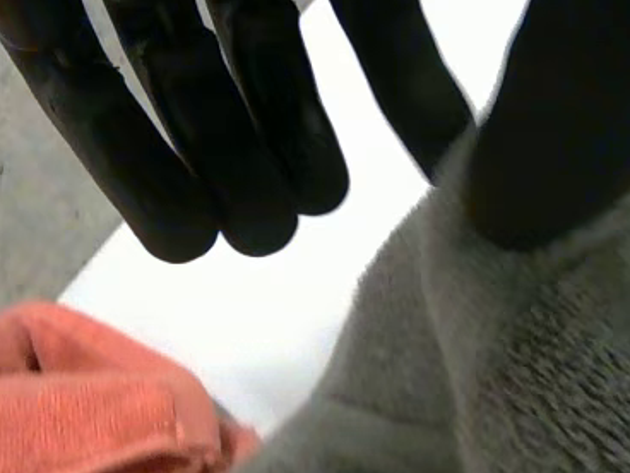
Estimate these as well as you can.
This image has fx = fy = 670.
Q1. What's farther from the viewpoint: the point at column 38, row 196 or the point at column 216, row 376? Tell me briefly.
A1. The point at column 38, row 196 sits farther back.

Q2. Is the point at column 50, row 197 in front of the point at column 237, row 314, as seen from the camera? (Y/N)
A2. N

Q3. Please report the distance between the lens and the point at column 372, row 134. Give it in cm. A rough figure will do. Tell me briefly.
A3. Its depth is about 46 cm.

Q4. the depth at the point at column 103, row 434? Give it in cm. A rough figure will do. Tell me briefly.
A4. Roughly 22 cm from the viewpoint.

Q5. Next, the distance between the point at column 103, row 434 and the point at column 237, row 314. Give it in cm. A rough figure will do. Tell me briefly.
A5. Roughly 22 cm.

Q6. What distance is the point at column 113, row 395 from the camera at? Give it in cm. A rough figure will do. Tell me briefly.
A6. 23 cm from the camera.

